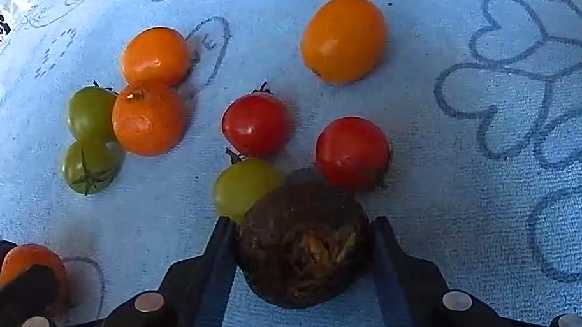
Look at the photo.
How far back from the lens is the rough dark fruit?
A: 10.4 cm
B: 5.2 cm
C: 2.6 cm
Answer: A
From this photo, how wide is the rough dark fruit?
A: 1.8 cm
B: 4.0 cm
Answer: B
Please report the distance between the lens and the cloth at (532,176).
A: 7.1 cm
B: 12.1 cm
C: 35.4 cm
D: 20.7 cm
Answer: B
